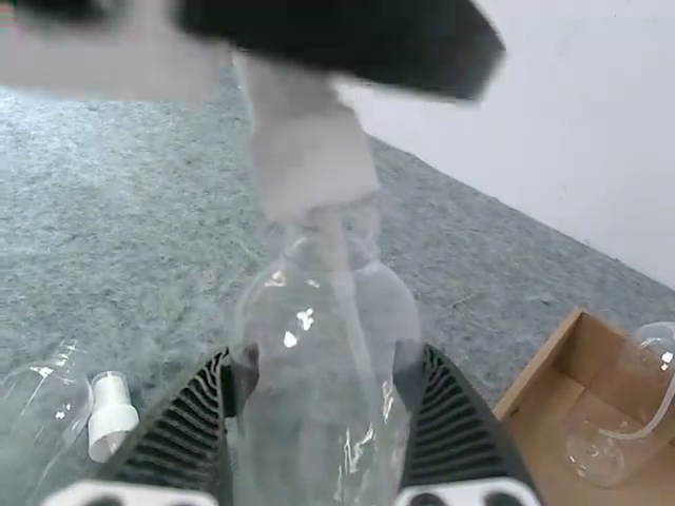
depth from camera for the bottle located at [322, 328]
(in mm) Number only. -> 111
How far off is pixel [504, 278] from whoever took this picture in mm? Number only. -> 379
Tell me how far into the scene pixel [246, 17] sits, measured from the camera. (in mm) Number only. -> 74
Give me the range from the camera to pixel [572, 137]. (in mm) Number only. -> 417
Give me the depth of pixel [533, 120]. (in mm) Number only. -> 432
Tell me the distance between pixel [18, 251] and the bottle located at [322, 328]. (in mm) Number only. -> 281
